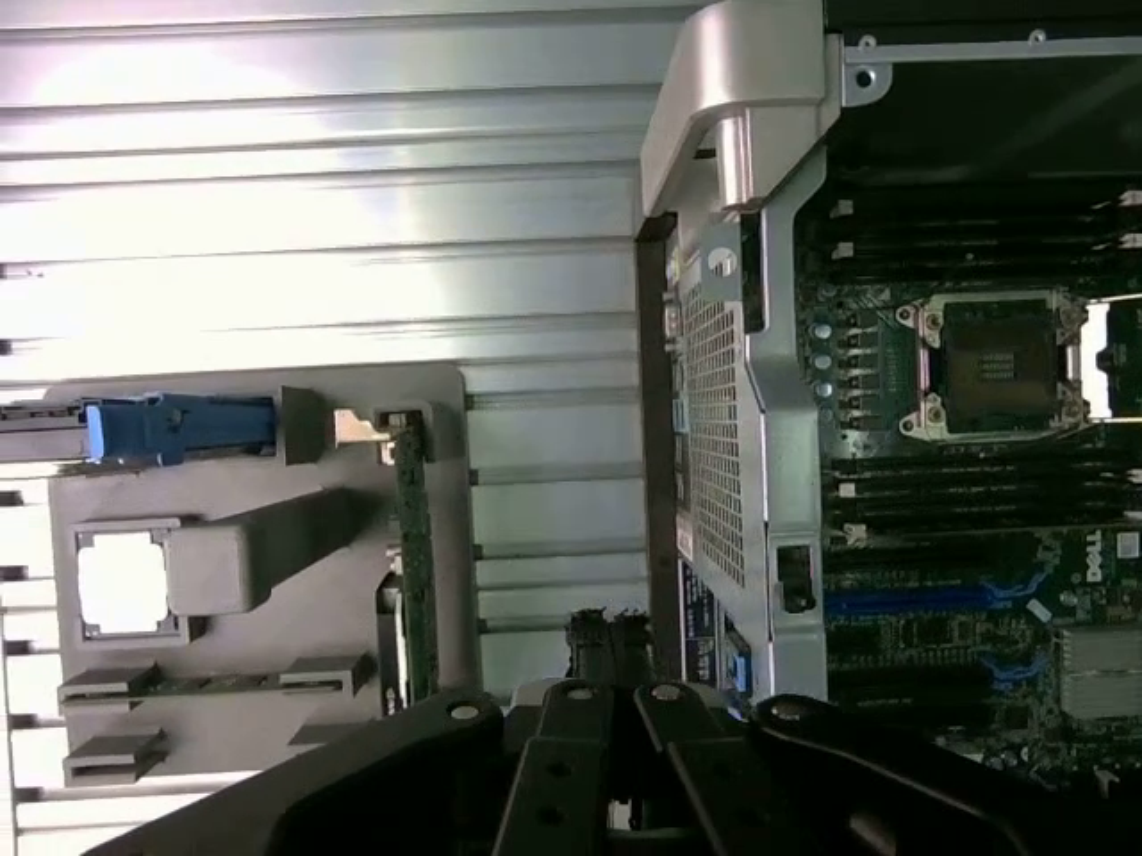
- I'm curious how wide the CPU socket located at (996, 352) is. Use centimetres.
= 8.2
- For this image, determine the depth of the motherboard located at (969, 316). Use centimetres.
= 35.1
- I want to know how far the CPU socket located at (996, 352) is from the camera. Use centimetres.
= 35.1
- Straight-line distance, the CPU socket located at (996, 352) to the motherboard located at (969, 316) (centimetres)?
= 2.3
